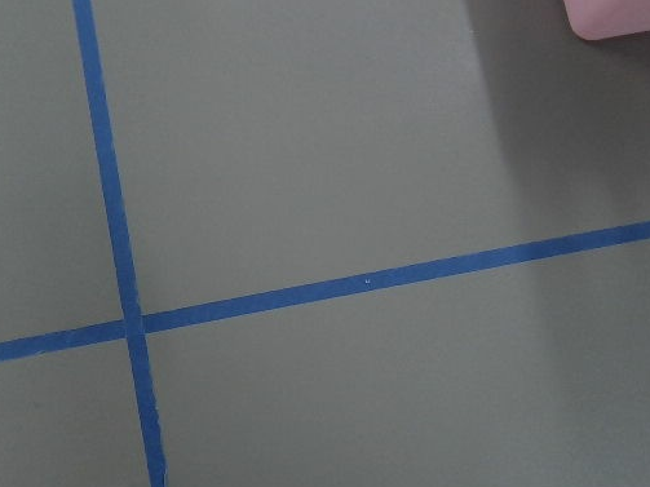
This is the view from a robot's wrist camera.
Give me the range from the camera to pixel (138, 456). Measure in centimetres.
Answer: Pixel (138, 456) sits about 31.3 centimetres away.
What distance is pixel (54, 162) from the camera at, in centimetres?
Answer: Pixel (54, 162) sits about 33.3 centimetres away.
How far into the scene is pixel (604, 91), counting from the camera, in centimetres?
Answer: Maybe 36.2 centimetres.
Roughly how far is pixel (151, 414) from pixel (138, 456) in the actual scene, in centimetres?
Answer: Roughly 2.3 centimetres.
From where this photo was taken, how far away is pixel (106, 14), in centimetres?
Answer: Estimated at 34.8 centimetres.
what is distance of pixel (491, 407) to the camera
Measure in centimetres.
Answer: It's 33.1 centimetres away.
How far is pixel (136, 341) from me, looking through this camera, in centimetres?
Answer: Close to 32.2 centimetres.
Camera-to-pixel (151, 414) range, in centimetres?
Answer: 31.7 centimetres or so.
